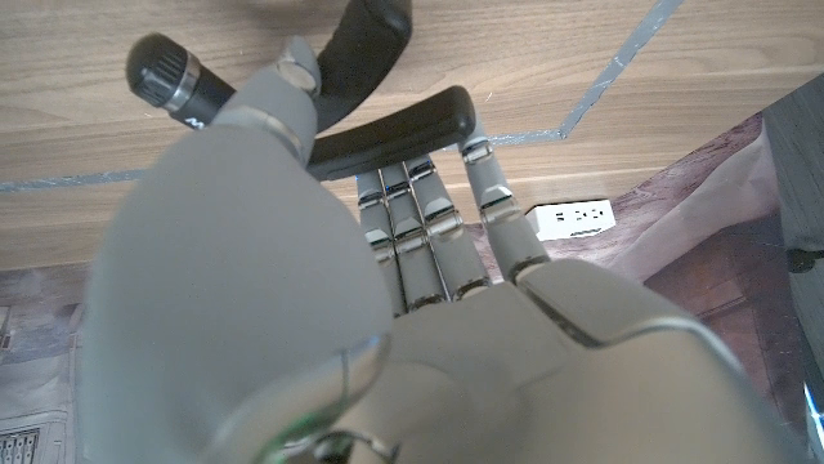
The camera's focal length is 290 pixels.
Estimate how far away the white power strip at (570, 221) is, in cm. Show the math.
True size ~ 6.0 cm
Edge pixels: (569, 202), (572, 237)
Size in pixels = sqrt((572 - 569)**2 + (237 - 202)**2) = 35 px
Depth = focal length * true size / size in pixels = 290 * 6.0 / 35 = 49.7 cm
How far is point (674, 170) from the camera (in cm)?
49.4
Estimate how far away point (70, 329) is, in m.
0.49
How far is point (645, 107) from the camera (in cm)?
28.3
